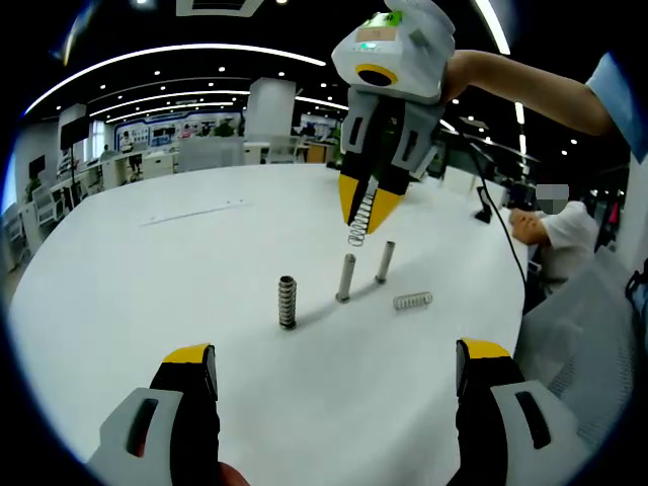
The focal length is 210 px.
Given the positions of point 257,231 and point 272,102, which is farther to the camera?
point 272,102

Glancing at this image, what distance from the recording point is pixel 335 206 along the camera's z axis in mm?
554

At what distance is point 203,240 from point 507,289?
0.56 metres

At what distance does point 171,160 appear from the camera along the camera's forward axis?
183.4 cm

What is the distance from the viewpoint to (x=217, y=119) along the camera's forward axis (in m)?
4.54

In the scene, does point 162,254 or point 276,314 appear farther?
point 162,254

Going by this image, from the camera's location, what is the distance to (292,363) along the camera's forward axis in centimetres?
16.5

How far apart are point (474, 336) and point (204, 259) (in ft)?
1.24

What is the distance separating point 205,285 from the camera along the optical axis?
23.0 centimetres

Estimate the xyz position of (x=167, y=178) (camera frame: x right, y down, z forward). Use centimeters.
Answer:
(-70.6, -28.7, 68.4)

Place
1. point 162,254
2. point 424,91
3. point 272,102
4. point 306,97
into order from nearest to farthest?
1. point 424,91
2. point 162,254
3. point 272,102
4. point 306,97

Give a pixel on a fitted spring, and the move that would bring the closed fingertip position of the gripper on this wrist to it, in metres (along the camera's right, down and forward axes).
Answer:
(288,303), offset (-0.043, -0.008, 0.067)

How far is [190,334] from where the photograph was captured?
6.49 inches

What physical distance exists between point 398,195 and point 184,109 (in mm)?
6877

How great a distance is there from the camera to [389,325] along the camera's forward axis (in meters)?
0.22

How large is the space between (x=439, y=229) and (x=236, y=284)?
499 mm

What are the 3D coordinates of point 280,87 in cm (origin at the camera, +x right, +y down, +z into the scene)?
(-131.6, -400.0, 424.0)

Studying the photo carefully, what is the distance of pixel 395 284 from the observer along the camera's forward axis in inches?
11.38

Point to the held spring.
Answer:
[357,228]
